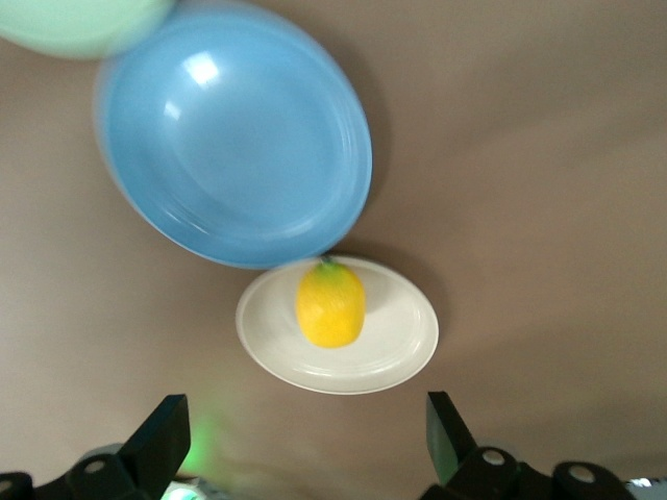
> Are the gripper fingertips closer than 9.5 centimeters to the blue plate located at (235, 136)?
nope
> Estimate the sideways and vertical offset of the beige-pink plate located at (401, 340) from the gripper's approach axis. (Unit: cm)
right: 7.9 centimeters / down: 5.6 centimeters
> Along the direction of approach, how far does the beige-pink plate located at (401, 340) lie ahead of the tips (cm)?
~23.3 centimeters
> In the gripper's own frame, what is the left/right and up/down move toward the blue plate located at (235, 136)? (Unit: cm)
left: 6.2 centimeters / up: 12.8 centimeters
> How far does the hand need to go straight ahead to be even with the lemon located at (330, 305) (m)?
~0.159 meters
